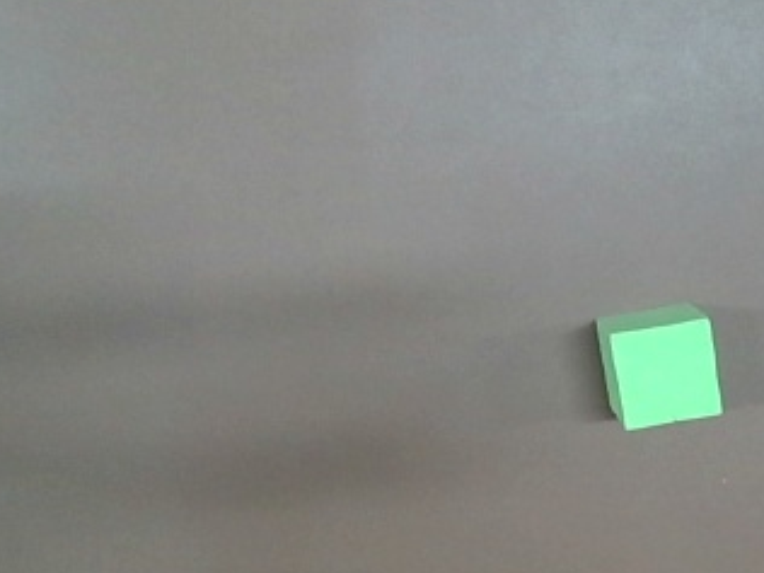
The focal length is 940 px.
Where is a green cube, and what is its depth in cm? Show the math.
Position in the image: (656, 354)
Edges: (651, 311), (669, 421)
Size in pixels = sqrt((669 - 651)^2 + (421 - 311)^2) = 111 px
Actual size: about 6.7 cm
Distance from the camera = focal length * actual size / size in pixels = 940 * 6.7 / 111 = 56.7 cm
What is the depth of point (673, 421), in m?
0.614
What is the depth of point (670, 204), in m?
0.583
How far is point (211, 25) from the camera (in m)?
0.560
